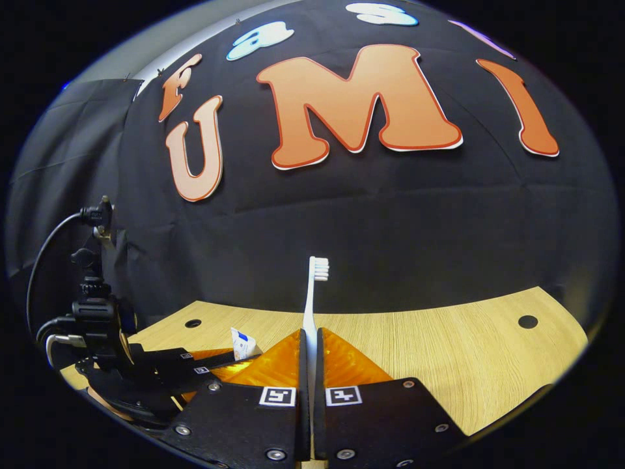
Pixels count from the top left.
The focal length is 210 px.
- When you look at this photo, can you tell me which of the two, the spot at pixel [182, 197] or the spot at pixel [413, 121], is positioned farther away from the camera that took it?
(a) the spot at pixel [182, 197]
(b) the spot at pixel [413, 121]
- a
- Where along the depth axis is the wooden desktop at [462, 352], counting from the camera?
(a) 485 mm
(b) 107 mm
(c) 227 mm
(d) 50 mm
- c
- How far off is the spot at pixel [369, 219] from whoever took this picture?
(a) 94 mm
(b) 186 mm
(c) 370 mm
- c
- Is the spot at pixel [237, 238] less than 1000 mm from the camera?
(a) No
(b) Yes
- b
